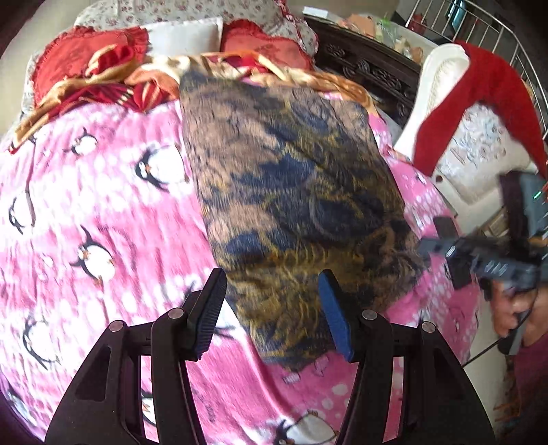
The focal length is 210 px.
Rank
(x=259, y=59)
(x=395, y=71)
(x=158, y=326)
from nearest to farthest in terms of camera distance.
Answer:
(x=158, y=326) → (x=259, y=59) → (x=395, y=71)

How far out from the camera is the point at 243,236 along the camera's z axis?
15.0 cm

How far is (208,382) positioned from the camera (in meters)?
0.114

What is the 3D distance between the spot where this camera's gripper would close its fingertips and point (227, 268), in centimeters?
3.4

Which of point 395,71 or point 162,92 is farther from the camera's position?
point 395,71

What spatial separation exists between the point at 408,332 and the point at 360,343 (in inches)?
0.94

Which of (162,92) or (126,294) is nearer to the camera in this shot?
(126,294)

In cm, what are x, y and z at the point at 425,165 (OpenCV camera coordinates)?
(46.5, -17.7, 49.0)

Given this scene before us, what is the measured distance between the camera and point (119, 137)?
0.169 metres

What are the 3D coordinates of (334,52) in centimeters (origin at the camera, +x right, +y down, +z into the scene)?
(36.4, -98.4, 86.4)

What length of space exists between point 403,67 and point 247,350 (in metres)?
1.161

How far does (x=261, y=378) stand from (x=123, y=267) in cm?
13.8

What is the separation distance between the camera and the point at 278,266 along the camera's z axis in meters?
0.150

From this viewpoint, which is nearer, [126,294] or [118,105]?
[126,294]

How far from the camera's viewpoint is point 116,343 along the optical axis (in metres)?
0.051

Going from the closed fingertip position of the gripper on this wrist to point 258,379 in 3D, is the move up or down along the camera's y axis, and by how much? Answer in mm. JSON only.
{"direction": "down", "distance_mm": 79}

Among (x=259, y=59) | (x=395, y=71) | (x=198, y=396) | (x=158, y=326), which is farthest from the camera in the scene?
(x=395, y=71)

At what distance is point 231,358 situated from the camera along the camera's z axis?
0.129 metres

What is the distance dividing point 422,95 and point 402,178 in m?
0.390

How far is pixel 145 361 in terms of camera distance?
0.106 meters

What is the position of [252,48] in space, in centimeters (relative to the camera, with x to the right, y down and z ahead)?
(-6.6, -63.5, 56.2)

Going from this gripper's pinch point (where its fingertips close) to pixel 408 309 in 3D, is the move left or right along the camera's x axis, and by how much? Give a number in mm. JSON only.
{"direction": "right", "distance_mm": 158}

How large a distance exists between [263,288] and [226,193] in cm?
7.7

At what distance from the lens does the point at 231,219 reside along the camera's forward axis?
0.505 ft

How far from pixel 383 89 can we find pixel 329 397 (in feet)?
3.894

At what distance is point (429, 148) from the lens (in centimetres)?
46.1

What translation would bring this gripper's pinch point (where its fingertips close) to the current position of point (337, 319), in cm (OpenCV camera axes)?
(2.8, 0.5, -5.2)
